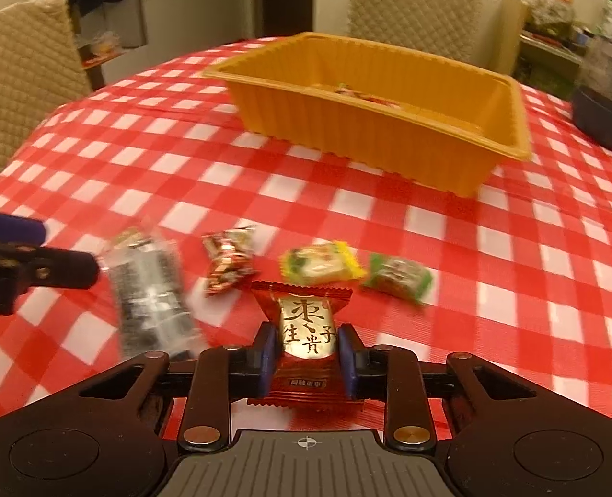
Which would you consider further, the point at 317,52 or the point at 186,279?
the point at 317,52

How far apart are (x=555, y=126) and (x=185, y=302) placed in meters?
0.511

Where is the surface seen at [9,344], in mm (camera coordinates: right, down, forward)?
(-190, 63, 165)

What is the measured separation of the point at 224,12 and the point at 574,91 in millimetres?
2870

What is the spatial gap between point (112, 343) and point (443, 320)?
18.9 centimetres

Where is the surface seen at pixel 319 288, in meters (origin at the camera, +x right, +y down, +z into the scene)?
(0.006, 0.017, 0.150)

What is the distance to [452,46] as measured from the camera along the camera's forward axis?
95.6 cm

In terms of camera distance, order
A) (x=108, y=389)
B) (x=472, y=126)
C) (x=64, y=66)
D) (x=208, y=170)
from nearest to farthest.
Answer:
(x=108, y=389) < (x=208, y=170) < (x=472, y=126) < (x=64, y=66)

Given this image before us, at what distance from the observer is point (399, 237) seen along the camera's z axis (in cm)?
23.8

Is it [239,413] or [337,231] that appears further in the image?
[337,231]

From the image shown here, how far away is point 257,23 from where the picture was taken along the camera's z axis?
280.0 centimetres

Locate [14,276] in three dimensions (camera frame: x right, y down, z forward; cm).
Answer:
(-12.5, 1.2, 11.5)

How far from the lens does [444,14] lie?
35.36 inches

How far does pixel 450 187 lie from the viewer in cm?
26.5

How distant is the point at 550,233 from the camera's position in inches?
9.56

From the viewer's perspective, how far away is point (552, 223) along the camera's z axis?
0.823 ft

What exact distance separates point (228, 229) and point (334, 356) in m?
0.120

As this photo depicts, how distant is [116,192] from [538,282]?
1.099ft

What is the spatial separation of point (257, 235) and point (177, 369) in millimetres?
157

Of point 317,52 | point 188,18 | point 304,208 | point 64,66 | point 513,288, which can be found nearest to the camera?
point 513,288

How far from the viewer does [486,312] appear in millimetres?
196

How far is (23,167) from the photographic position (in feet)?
1.010
